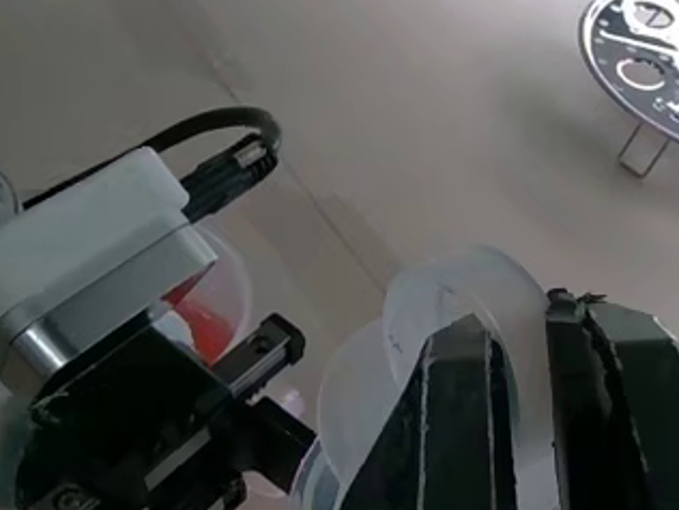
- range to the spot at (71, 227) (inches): 7
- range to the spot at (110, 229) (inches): 7
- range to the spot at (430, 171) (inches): 21
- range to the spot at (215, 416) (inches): 9
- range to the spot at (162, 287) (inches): 7
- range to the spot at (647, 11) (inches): 23
